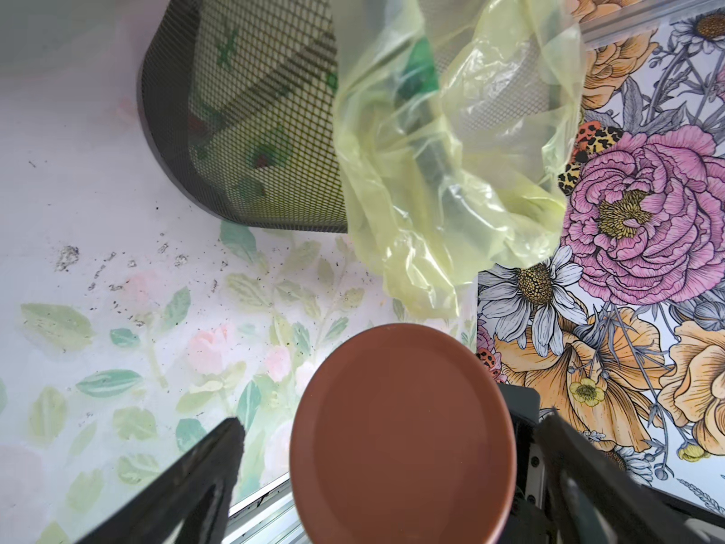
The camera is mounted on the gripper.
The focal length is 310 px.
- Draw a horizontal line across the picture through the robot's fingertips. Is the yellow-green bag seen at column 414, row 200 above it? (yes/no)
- Yes.
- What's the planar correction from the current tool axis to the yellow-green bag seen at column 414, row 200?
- Right 0.7 cm; up 5.8 cm.
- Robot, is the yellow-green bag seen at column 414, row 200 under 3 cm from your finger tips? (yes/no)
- No.
